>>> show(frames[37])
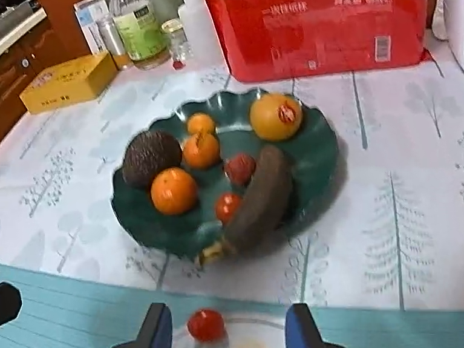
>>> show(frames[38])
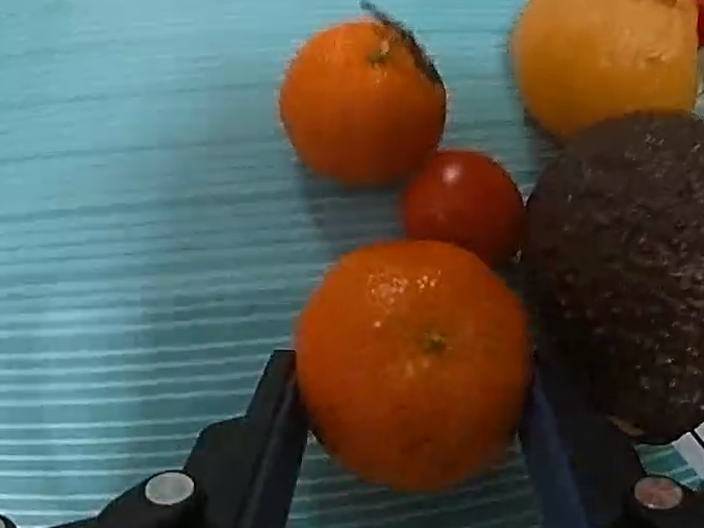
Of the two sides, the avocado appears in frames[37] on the left.
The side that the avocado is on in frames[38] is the right.
